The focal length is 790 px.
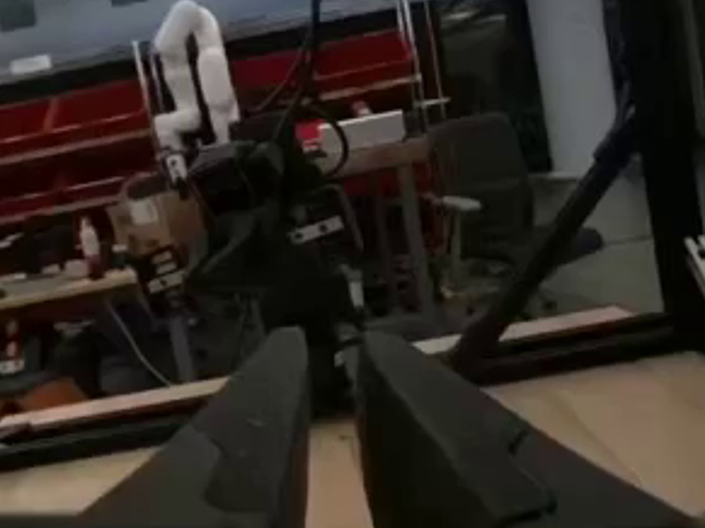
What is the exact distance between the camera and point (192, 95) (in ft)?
8.706

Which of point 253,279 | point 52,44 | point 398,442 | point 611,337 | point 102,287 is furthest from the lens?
point 52,44

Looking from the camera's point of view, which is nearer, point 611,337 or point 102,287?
point 611,337

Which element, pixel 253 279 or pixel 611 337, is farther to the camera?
pixel 611 337

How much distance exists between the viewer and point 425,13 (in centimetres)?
458.6

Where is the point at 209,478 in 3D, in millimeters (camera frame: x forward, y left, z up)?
(65, 12, -18)

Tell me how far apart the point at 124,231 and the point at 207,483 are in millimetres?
3046

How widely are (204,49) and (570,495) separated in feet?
8.758

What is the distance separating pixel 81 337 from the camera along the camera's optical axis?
2.969m

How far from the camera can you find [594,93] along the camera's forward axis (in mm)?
4756

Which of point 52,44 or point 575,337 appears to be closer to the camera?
point 575,337

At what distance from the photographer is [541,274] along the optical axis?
2.558 feet

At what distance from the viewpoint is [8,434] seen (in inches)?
32.60

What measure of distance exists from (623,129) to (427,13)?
4.071m

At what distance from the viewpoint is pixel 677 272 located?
787 mm

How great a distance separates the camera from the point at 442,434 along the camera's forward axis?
0.075 m

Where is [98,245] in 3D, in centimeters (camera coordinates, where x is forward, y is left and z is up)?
(302.2, 101.1, 7.2)

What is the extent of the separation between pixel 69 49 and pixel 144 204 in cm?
206.6

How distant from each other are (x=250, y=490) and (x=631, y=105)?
29.18 inches

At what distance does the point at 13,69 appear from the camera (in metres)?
4.403

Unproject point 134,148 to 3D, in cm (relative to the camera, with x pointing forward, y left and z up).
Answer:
(344.2, 98.7, 51.9)

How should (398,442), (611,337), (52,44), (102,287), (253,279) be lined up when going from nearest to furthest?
(398,442) → (253,279) → (611,337) → (102,287) → (52,44)

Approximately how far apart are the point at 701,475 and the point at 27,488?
1.855 feet
